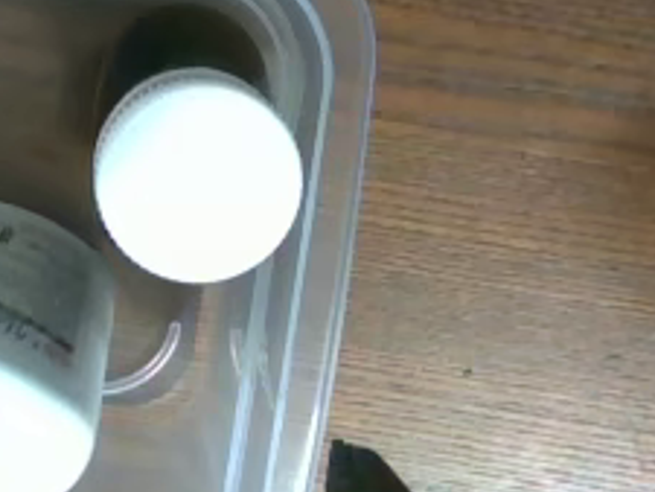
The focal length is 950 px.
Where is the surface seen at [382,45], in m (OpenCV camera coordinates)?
(0.014, -0.052, 0.251)

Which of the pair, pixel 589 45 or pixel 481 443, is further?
pixel 481 443

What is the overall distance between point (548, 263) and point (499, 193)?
2.3 cm

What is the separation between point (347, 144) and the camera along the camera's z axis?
0.252m

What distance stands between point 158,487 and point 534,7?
16.3 centimetres

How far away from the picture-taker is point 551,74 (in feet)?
0.853

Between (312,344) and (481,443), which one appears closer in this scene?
(312,344)

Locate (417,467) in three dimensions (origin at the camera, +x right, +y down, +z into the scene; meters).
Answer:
(0.023, 0.060, 0.279)

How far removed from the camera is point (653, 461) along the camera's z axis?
0.290m

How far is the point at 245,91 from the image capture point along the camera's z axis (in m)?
0.133

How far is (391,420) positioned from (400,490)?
182 millimetres

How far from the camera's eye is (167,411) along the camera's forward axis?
263 millimetres

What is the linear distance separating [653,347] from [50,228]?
6.49 inches

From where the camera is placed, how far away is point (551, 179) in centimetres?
26.6

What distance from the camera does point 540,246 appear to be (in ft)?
0.886

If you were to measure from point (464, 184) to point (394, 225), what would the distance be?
0.021 m

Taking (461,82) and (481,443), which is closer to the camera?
(461,82)

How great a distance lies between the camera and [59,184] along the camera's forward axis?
0.798 ft

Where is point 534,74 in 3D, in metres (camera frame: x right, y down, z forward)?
(0.051, -0.045, 0.259)

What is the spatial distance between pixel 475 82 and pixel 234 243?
137mm

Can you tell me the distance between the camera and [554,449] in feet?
0.933
